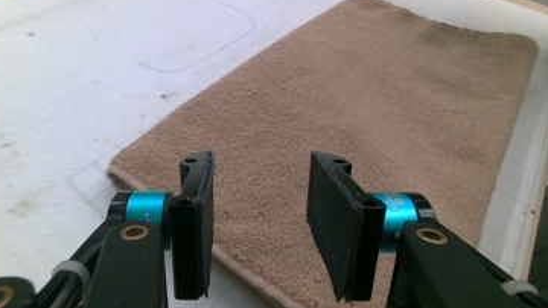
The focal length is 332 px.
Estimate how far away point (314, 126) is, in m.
0.25
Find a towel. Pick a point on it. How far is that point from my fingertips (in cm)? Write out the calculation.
Where the fingertips would meet: at (258, 184), depth ≈ 11.4 cm
Towel: at (394, 110), depth ≈ 27.5 cm
Forward = object depth - fingertip depth = 27.5 - 11.4 = 16.1 cm
Right of the fingertips ≈ 12.8 cm
Down from the fingertips ≈ -5.1 cm
Straight-line distance = sqrt(forward^2 + right^2 + down^2) = sqrt(16.1^2 + 12.8^2 + (-5.1)^2) = 21.2 cm
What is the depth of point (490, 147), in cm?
25.0
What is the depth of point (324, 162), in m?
0.10
